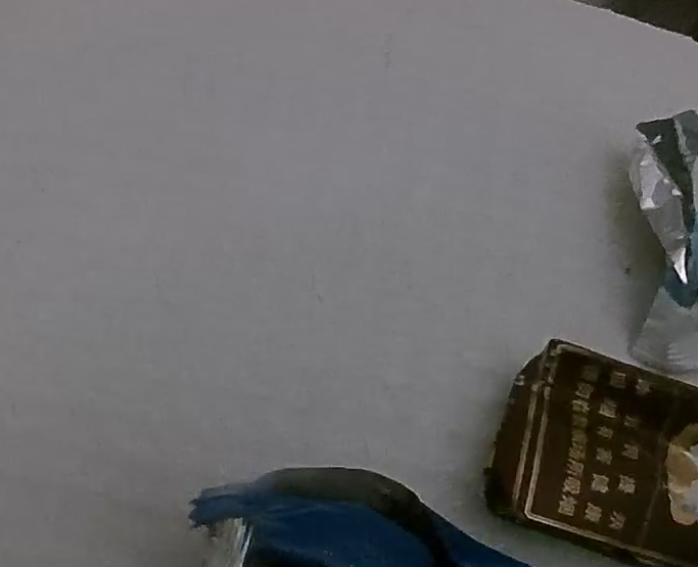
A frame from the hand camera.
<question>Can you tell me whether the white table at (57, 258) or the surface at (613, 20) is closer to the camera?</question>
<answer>the white table at (57, 258)</answer>
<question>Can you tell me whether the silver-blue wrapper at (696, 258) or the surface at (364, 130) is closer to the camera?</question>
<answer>the silver-blue wrapper at (696, 258)</answer>
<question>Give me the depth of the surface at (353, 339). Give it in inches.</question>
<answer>6.7 in</answer>
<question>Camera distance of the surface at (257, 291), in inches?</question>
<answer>6.7 in</answer>
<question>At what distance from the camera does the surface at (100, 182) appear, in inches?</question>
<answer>7.0 in</answer>
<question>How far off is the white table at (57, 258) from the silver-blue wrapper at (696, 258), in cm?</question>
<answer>18.6 cm</answer>
